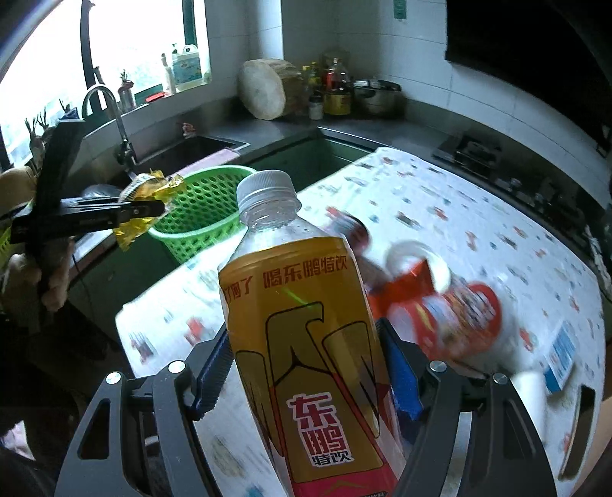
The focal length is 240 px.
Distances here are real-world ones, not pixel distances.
[INFO] the spot at x=233, y=449 to the spot at x=279, y=346 straight line: 18.7 cm
[INFO] true distance the spot at x=253, y=453 to the spot at x=307, y=244: 21.1 cm
[INFO] the spot at x=253, y=453 vs the spot at x=376, y=146 farther: the spot at x=376, y=146
[INFO] viewer distance to the spot at x=307, y=244: 8.8 cm
